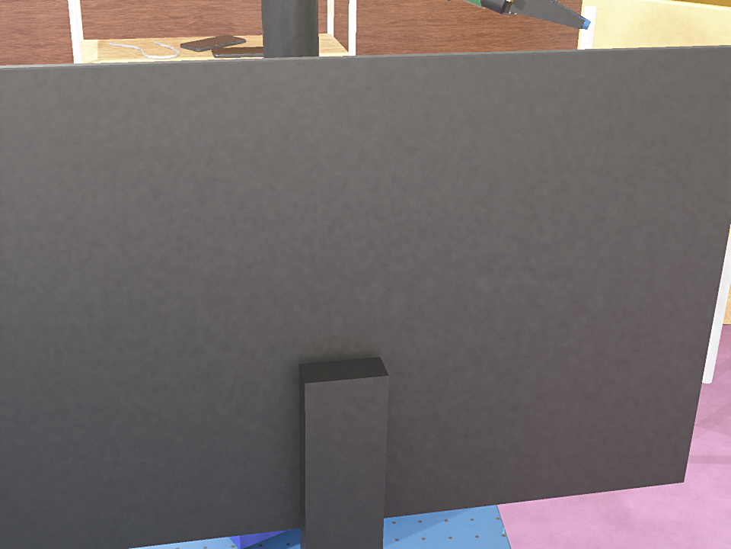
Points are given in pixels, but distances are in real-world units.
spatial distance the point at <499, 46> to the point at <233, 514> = 3291 mm
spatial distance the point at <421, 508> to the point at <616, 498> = 1370 mm
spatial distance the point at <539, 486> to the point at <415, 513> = 96 mm
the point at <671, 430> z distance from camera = 780 mm
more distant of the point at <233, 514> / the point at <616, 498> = The point at <616, 498>
